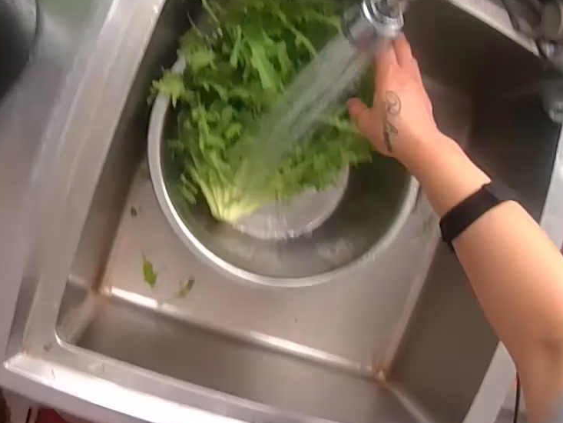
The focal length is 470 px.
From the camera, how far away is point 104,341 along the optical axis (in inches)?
26.44

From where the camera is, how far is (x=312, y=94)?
48.5cm

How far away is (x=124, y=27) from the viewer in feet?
1.43

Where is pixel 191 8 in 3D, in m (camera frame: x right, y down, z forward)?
(-0.110, -0.268, 0.574)

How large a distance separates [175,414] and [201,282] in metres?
0.28

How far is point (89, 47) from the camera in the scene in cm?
41.9

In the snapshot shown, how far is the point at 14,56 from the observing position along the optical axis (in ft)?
1.43

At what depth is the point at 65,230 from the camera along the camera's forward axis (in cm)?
43.1

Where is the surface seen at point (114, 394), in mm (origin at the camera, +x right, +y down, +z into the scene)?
(-174, 193, 451)

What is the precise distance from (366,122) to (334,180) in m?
0.28

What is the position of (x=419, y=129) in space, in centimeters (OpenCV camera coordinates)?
(12.8, -7.6, 42.0)

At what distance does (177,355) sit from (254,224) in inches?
9.33

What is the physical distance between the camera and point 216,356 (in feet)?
2.34

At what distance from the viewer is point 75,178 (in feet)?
1.42

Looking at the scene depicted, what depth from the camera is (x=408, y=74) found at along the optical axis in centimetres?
45.1
